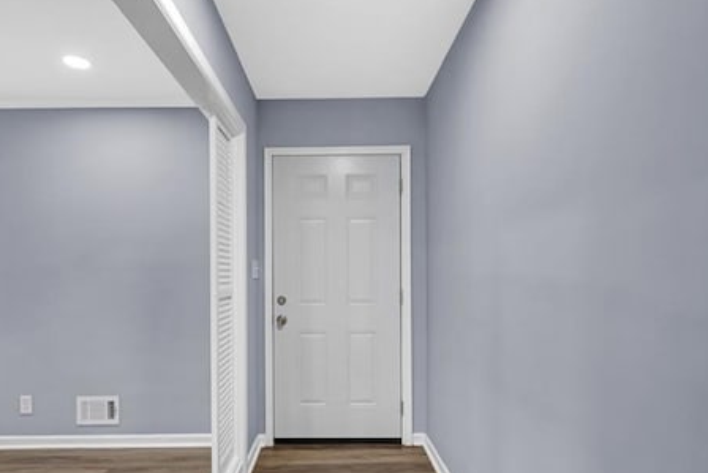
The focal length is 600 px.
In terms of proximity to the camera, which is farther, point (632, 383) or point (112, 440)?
point (112, 440)

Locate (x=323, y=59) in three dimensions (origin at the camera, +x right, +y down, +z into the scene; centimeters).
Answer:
(-18, -101, 349)

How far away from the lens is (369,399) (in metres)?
4.24

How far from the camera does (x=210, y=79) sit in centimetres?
255

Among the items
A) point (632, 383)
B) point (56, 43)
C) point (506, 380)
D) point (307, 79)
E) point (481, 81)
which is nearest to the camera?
point (632, 383)

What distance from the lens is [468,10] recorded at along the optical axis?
2.88 metres

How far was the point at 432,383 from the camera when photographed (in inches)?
158

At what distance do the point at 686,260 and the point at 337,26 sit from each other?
2.31 meters

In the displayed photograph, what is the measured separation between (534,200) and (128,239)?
3.14m

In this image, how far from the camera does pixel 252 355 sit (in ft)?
12.4

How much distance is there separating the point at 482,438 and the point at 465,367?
45 centimetres

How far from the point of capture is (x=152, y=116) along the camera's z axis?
4.28 m

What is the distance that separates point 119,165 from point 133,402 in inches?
66.5

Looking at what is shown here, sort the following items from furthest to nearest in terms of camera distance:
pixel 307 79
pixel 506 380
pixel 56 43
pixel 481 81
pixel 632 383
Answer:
pixel 307 79, pixel 56 43, pixel 481 81, pixel 506 380, pixel 632 383

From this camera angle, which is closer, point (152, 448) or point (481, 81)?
point (481, 81)

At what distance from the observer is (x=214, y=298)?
113 inches

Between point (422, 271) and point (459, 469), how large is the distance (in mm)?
1532

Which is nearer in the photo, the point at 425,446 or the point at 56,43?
the point at 56,43

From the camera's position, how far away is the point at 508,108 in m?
2.28

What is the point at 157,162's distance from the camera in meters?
4.25

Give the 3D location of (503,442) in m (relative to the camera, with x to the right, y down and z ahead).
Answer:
(0.58, 0.80, 2.29)

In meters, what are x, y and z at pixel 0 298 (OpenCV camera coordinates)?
(-2.51, 0.44, 4.14)

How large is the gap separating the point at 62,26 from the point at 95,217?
1.56 m
